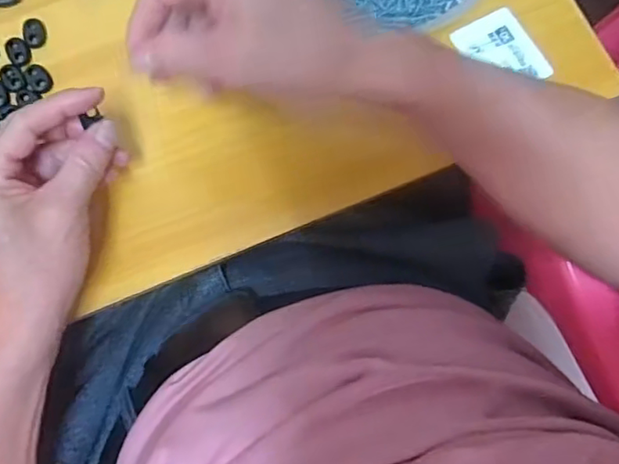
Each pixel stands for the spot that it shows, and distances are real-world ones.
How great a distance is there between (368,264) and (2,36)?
303 millimetres

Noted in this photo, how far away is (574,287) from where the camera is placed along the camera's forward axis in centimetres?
40.8

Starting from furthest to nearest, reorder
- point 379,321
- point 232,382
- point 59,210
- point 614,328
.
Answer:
point 614,328 > point 379,321 > point 232,382 > point 59,210

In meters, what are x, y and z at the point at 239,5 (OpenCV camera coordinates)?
(-0.033, -0.105, 0.265)

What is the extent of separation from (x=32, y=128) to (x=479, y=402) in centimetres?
27.4

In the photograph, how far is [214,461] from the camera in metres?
0.30

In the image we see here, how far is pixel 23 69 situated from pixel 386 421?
31.7 cm

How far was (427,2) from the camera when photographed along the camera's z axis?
0.40 m

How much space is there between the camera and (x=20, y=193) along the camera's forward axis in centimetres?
28.5

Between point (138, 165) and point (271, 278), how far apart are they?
0.12 m

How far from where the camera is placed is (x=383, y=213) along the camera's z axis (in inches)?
16.29

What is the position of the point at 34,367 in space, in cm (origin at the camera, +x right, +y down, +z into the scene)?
(-14.4, 7.1, 28.9)

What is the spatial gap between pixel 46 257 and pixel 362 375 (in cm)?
17.4

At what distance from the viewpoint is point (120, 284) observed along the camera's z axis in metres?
0.36

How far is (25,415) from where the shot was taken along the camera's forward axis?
288 mm

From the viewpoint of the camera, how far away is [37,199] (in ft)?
0.95

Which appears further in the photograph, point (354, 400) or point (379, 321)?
point (379, 321)

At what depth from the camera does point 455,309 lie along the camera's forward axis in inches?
15.95

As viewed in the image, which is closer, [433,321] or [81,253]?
[81,253]

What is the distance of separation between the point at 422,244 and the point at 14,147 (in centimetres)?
27.3

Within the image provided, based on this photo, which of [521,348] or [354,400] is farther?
[521,348]

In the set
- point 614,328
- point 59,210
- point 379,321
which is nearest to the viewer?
point 59,210

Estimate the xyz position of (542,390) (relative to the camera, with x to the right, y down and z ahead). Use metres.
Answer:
(0.125, 0.087, 0.348)
